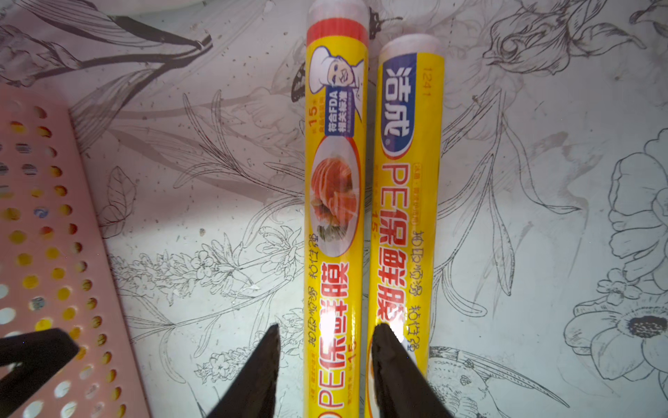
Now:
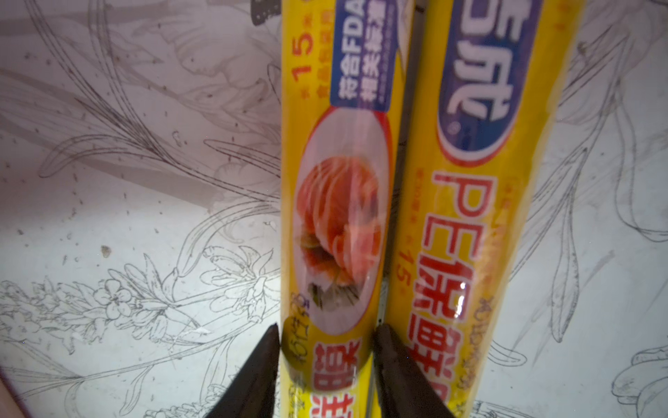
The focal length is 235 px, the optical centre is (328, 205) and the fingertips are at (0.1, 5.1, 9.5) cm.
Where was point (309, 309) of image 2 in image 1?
[318, 241]
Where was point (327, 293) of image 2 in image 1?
[327, 230]
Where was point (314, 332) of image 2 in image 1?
[321, 255]
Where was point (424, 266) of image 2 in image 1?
[382, 216]
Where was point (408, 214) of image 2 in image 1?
[374, 190]
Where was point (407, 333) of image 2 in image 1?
[378, 261]
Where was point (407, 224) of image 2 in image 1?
[374, 196]
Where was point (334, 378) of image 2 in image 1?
[333, 287]
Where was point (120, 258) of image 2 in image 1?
[209, 236]
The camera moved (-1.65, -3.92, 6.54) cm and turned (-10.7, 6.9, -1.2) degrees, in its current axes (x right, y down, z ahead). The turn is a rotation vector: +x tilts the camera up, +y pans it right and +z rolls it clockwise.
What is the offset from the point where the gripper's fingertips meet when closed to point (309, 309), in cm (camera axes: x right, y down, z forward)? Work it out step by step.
Match in image 1: (318, 241)
Lens distortion: small
Corrected for the turn = (318, 241) rotated by (10.7, -6.9, 1.2) degrees = (289, 196)
Parallax in y = 196 - 309 = -113 px
Pixels from centre = 196 - 205 = -9 px
Depth = (focal length * move down - pixels from centre * move ahead) / parallax = (235 * (-3.92) - (-9) * 6.54) / (-113) = (-921.2 - (-58.86)) / (-113) = -862.34 / (-113) = 7.6 cm
Right of the camera ~ -0.6 cm
Down from the camera ~ 3.2 cm
From the fingertips = (right, down, depth) - fingertips = (-0.6, 3.2, 7.6) - (0.1, 5.1, 9.5) = (-0.7, -1.9, -1.9) cm
Between the fingers? no
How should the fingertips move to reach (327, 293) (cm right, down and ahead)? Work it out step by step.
Match in image 1: (327, 230)
Lens distortion: small
Corrected for the turn = (327, 230) rotated by (10.7, -6.9, 1.2) degrees = (298, 186)
Parallax in y = 186 - 293 = -107 px
Pixels from centre = 186 - 205 = -19 px
Depth = (focal length * move down - pixels from centre * move ahead) / parallax = (235 * (-3.92) - (-19) * 6.54) / (-107) = (-921.2 - (-124.26)) / (-107) = -796.94 / (-107) = 7.4 cm
Right of the camera ~ 0.0 cm
Down from the camera ~ 2.6 cm
From the fingertips = (right, down, depth) - fingertips = (0.0, 2.6, 7.4) - (0.1, 5.1, 9.5) = (-0.1, -2.5, -2.1) cm
Between the fingers? no
